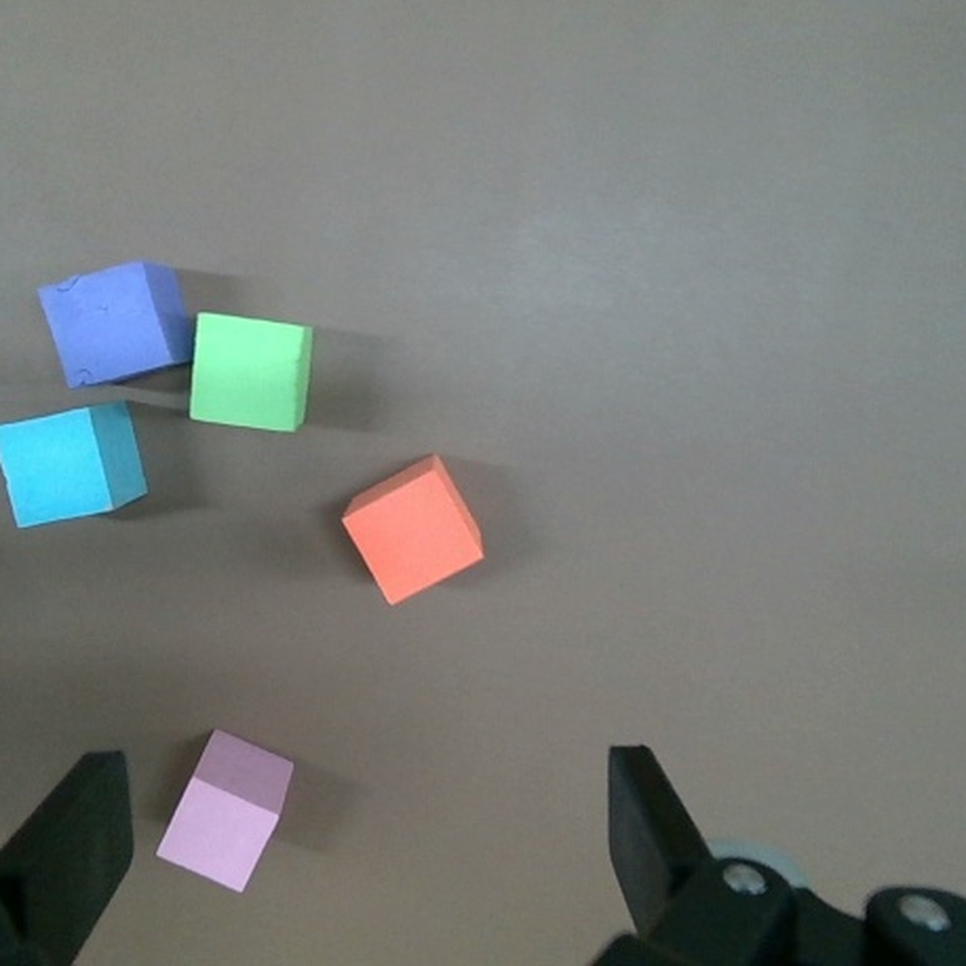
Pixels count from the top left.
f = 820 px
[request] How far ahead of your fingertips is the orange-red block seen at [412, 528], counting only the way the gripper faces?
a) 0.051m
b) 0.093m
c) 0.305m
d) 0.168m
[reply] c
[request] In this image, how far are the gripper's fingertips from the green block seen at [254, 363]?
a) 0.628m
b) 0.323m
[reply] b
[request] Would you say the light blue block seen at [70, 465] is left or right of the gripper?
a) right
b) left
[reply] b
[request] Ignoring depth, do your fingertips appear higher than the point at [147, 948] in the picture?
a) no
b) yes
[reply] b
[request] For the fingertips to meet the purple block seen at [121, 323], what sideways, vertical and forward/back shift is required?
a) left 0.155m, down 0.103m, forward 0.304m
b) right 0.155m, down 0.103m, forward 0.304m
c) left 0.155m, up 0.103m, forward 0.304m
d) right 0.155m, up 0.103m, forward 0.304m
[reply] c
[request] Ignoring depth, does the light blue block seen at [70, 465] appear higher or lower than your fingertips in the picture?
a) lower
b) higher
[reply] b
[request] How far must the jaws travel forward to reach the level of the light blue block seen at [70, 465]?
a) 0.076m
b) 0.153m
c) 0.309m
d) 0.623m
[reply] c
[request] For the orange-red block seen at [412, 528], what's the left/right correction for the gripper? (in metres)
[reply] Right 0.007m
